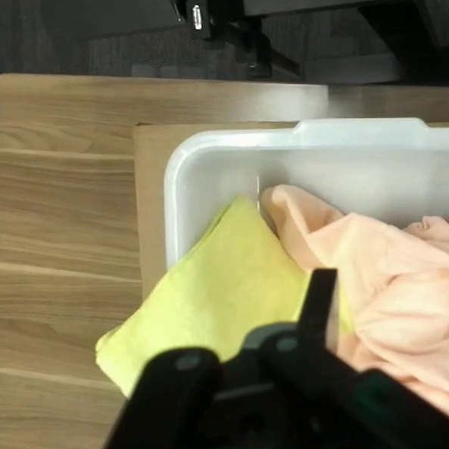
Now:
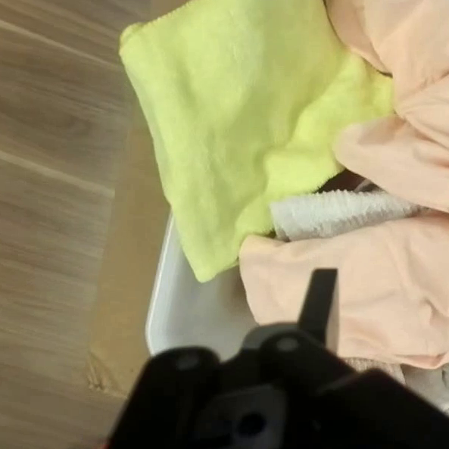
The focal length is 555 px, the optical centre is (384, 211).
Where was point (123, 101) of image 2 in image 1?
hidden
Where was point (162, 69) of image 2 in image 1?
[130, 370]
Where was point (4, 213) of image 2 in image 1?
[95, 432]
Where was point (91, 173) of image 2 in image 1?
hidden
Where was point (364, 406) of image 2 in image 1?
on the gripper
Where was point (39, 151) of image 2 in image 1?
hidden
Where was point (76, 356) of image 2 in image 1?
out of view
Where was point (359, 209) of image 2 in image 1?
hidden
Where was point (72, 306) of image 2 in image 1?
out of view
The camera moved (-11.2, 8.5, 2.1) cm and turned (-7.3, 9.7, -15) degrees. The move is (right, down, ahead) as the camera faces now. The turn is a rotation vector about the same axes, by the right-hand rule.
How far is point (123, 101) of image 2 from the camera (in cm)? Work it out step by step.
Same point in image 1: hidden, so can't triangulate
Depth ≈ 70.0 cm
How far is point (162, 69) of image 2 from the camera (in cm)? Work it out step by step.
Same point in image 1: (130, 370)
Lens distortion: small
Without the rotation = (130, 370) rotated by (7.3, -9.7, 15) degrees = (-14, 220)
Parallax in x = -14 - 162 = -176 px
Pixels from centre = -14 - 384 = -398 px
Depth = (focal length * move right - pixels from centre * move ahead) / parallax = (555 * (-11.2) - (-398) * 2.1) / (-176) = (-6216 - (-835.8)) / (-176) = -5380.2 / (-176) = 30.6 cm
